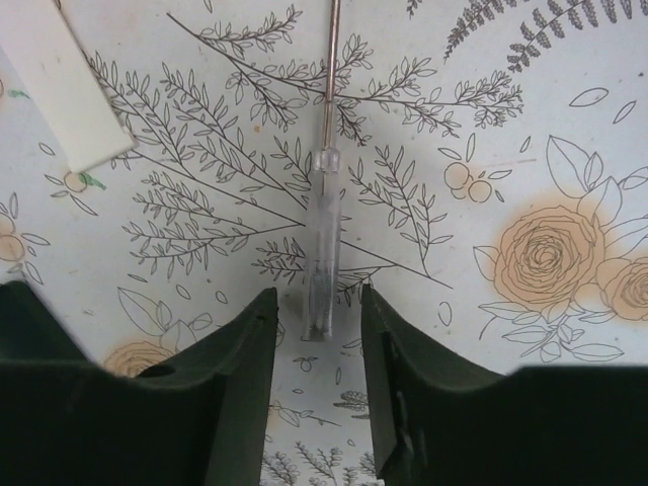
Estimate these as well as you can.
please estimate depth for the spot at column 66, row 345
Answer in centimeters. 16.4 cm or so.
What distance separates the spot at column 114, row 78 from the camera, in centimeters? Depth: 13.6 cm.
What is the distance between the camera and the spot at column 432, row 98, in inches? Roughly 5.3 in.
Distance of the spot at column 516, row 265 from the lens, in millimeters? It's 151 mm away.
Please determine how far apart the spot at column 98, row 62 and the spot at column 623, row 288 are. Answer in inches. Somewhere around 8.2 in.
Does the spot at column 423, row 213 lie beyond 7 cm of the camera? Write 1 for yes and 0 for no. 1
